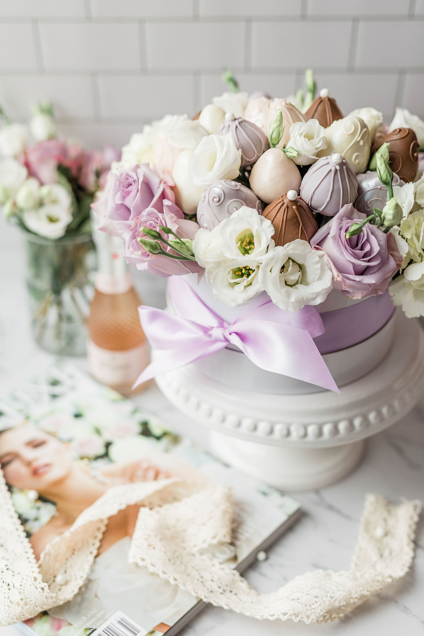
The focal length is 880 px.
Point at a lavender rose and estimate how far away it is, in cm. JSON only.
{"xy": [358, 254], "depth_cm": 59.1}
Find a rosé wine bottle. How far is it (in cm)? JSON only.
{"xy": [115, 321], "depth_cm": 86.6}
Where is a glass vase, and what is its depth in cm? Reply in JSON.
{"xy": [60, 290], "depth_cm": 92.9}
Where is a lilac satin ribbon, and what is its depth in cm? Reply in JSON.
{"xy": [246, 333], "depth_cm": 65.4}
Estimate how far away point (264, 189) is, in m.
0.63
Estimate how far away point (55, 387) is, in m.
0.88
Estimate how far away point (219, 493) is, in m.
0.72
